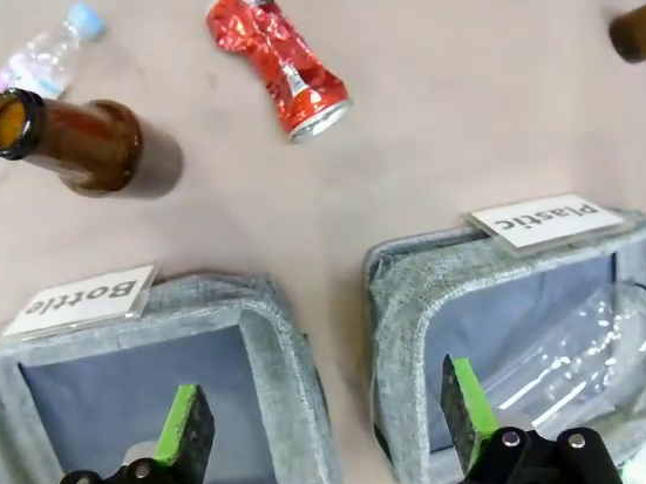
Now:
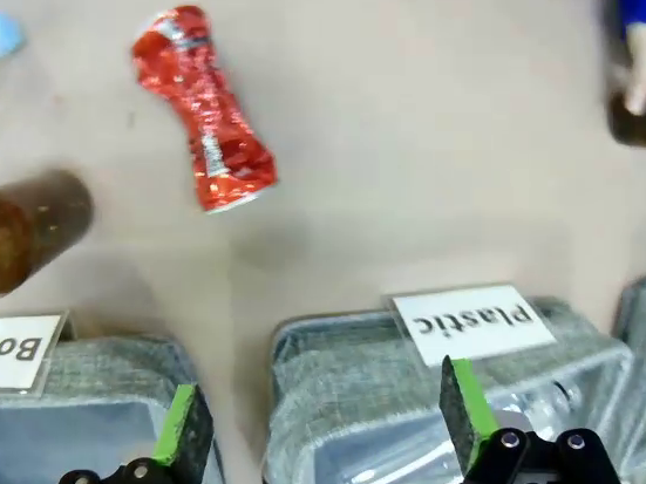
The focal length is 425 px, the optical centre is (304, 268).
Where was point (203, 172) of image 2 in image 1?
[285, 101]
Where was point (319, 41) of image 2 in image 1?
[360, 0]
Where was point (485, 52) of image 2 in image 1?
out of view
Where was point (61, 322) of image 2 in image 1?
[155, 269]
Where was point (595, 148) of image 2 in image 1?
[612, 65]
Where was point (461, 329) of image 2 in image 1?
[538, 222]
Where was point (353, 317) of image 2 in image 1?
[437, 234]
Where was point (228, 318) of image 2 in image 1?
[319, 249]
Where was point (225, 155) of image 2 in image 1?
[303, 79]
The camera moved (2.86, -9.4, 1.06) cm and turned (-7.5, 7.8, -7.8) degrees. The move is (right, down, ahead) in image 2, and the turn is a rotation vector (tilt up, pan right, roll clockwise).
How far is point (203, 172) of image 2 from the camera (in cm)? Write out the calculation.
Match in image 1: (285, 101)
Lens distortion: too large to triangulate
Depth ≈ 23.3 cm
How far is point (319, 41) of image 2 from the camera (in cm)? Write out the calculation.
Match in image 1: (360, 0)
Lens distortion: too large to triangulate
Depth ≈ 25.8 cm
